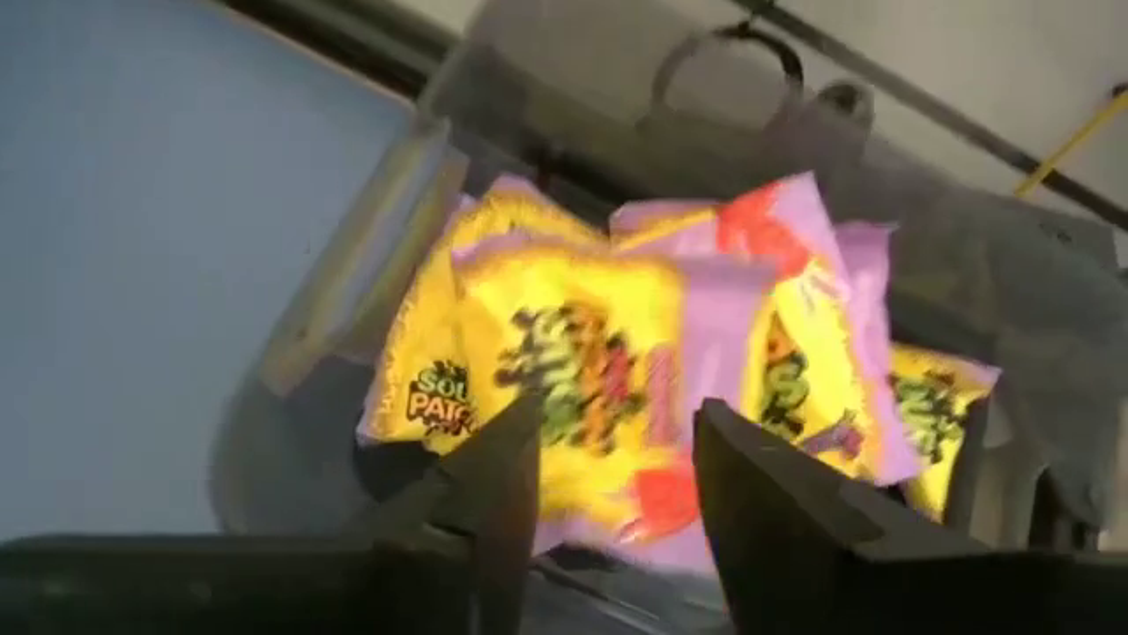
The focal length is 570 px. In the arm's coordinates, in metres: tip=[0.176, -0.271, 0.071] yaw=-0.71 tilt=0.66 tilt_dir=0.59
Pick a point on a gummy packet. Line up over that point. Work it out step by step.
Gummy packet: at (416, 403)
Spot straight below the gripper: (596, 429)
Error right in the image ≈ -0.040 m
Error up in the image ≈ 0.007 m
Image right, in the arm's axes = (cos(yaw), sin(yaw)) = (cos(-0.71), sin(-0.71)) = (0.758, -0.652)
Image up, in the arm's axes = (-sin(yaw), cos(yaw)) = (0.652, 0.758)
Move = error right * image right + error up * image up = -0.040 * (0.758, -0.652) + 0.007 * (0.652, 0.758) = (-0.026, 0.031) m
Target = tip + move = (0.176, -0.271) + (-0.026, 0.031) = (0.150, -0.240) m
Distance to move = sqrt((-0.026)^2 + 0.031^2) = 0.040 m
Lined up before the move (within 0.02 m)? 0.040 >= 0.02, so no
